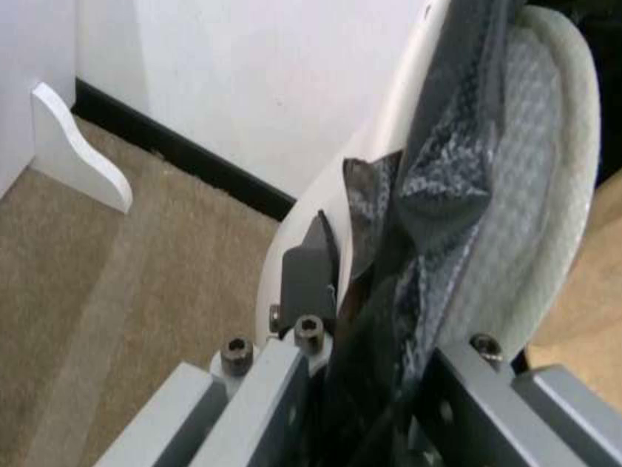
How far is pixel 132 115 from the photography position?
586 millimetres

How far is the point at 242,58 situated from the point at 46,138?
0.28 m

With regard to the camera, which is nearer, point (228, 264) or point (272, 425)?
point (272, 425)

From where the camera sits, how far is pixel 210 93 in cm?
55.5

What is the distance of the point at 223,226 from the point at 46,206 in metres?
0.25

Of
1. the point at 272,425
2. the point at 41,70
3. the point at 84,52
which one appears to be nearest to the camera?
the point at 272,425

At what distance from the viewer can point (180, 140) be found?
1.990ft

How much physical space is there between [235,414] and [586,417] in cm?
7.1

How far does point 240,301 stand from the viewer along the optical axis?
56.6cm

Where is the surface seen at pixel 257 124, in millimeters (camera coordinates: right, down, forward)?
(-86, -131, 578)

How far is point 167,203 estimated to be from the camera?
585 mm

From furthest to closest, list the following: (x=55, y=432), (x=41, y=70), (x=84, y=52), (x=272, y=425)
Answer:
(x=84, y=52) → (x=41, y=70) → (x=55, y=432) → (x=272, y=425)

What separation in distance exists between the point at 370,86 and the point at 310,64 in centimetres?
9.0

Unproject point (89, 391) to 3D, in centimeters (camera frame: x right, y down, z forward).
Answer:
(-25.9, 13.9, 40.9)

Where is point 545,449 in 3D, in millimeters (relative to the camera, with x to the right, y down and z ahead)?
(43, 30, 67)

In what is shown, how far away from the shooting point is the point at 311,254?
0.414 feet

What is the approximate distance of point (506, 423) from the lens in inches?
2.82

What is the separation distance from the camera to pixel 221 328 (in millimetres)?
528

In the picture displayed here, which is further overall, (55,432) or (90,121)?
(90,121)

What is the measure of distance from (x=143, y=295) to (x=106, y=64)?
0.28m

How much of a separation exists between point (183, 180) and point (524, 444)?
62.0 cm

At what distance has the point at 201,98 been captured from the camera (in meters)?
0.56

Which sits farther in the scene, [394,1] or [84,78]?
[84,78]
